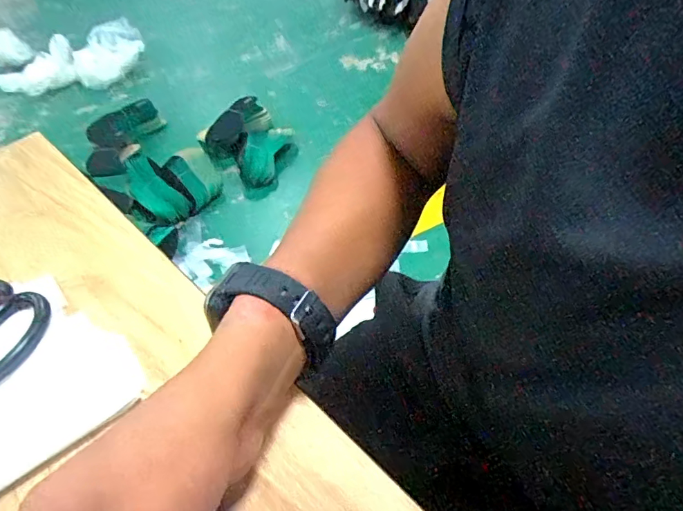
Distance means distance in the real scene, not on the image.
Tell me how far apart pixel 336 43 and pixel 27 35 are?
1549 millimetres

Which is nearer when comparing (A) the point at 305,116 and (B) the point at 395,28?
(A) the point at 305,116

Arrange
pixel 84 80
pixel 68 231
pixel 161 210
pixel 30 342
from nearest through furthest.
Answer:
pixel 30 342
pixel 68 231
pixel 161 210
pixel 84 80

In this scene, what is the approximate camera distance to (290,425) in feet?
0.831

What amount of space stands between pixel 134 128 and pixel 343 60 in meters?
0.819

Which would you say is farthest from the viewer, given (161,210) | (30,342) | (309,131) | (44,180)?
(309,131)

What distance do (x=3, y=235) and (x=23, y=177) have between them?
0.077m

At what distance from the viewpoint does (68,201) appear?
15.38 inches

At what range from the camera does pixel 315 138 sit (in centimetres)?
156.6

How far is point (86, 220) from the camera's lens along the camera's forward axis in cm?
37.4

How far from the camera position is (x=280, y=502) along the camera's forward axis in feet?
0.749

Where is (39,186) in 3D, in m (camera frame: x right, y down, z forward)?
(-0.265, -0.061, 0.406)

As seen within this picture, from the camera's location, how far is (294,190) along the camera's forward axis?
147.1 centimetres

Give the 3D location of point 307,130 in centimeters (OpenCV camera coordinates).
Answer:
(-11.1, -41.4, 153.3)

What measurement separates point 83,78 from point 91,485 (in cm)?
199.0

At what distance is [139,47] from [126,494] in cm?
197.1

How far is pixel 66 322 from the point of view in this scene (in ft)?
1.015

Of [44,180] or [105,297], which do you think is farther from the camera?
[44,180]

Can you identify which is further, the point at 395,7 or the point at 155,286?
the point at 395,7

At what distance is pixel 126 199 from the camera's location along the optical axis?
1308mm

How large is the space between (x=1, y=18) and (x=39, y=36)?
160 millimetres

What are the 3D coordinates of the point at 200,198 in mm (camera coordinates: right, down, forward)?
(-425, -172, 1397)

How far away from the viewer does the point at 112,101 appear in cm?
159.4
